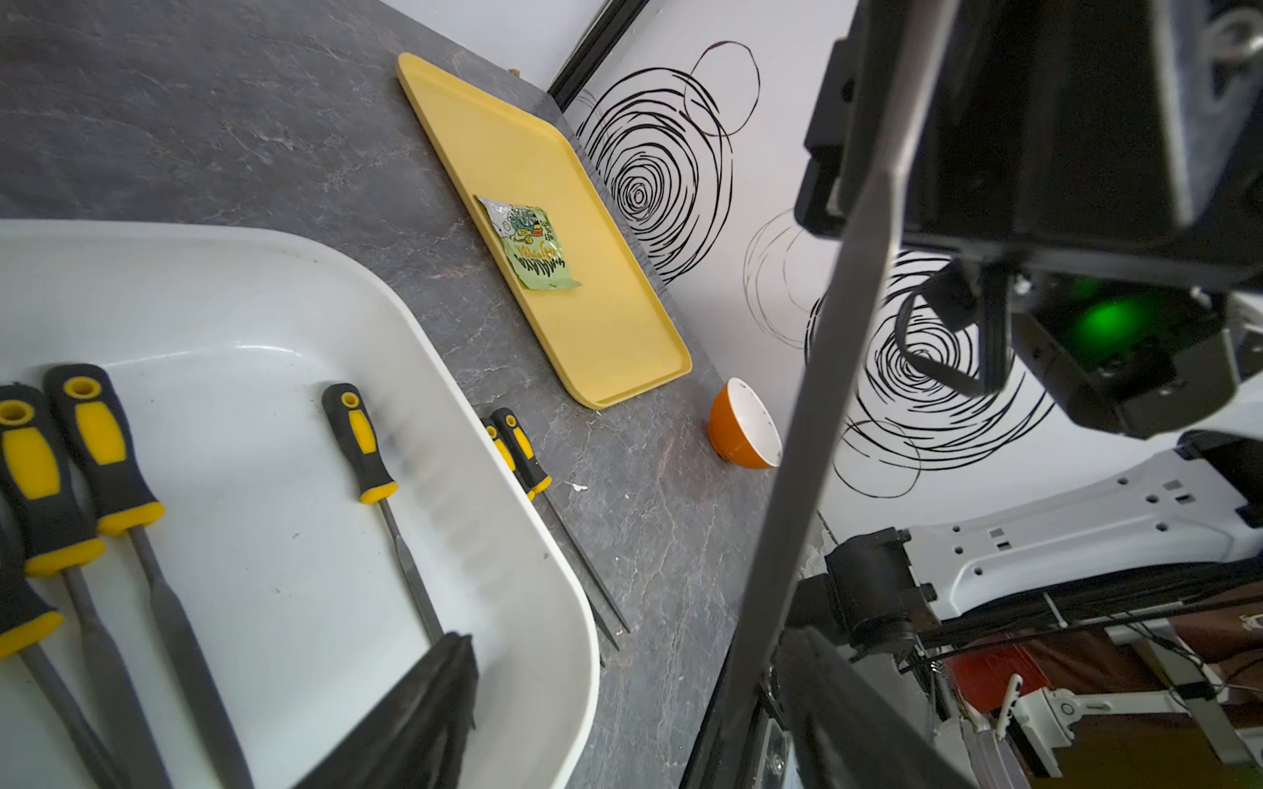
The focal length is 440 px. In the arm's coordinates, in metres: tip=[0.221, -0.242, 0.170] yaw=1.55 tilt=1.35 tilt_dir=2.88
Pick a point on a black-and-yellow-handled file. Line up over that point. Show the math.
Black-and-yellow-handled file: at (116, 497)
Going straight down, the gripper lands at: (627, 648)
Gap right in the image ≈ -0.104 m
Gap up in the image ≈ 0.054 m
Image right, in the arm's axes = (cos(yaw), sin(yaw)) = (cos(1.55), sin(1.55)) = (0.021, 1.000)
Image up, in the arm's axes = (-sin(yaw), cos(yaw)) = (-1.000, 0.021)
Move = gap right * image right + gap up * image up = -0.104 * (0.021, 1.000) + 0.054 * (-1.000, 0.021) = (-0.056, -0.103) m
New position = tip + move = (0.221, -0.242) + (-0.056, -0.103) = (0.165, -0.345) m
Distance to move = sqrt((-0.056)^2 + (-0.103)^2) = 0.117 m
Lined up before the move (within 0.02 m)? 0.117 >= 0.02, so no
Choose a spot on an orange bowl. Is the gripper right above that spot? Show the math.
Orange bowl: at (743, 434)
Going straight down, the gripper lands at: (627, 648)
Gap right in the image ≈ 0.308 m
Gap up in the image ≈ 0.306 m
Image right, in the arm's axes = (cos(yaw), sin(yaw)) = (cos(1.55), sin(1.55)) = (0.021, 1.000)
Image up, in the arm's axes = (-sin(yaw), cos(yaw)) = (-1.000, 0.021)
Move = gap right * image right + gap up * image up = 0.308 * (0.021, 1.000) + 0.306 * (-1.000, 0.021) = (-0.300, 0.314) m
New position = tip + move = (0.221, -0.242) + (-0.300, 0.314) = (-0.079, 0.072) m
Distance to move = sqrt((-0.300)^2 + 0.314^2) = 0.434 m
Lined up (within 0.02 m)? 0.434 >= 0.02, so no
